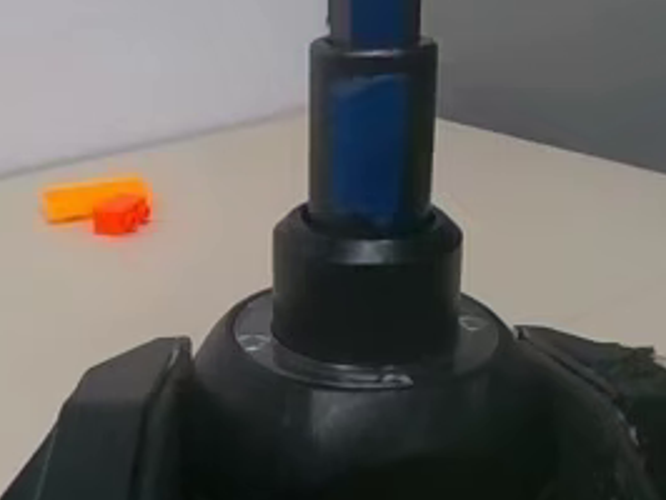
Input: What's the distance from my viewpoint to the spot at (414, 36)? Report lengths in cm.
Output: Looks like 8.0 centimetres.
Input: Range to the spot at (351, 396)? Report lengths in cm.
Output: Depth: 7.7 centimetres.
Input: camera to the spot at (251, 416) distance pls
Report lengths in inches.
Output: I'd say 3.1 inches.
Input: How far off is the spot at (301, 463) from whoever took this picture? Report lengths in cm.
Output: 7.6 centimetres.
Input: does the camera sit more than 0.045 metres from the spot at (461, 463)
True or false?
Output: true
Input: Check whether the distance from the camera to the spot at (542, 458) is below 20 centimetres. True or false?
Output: true
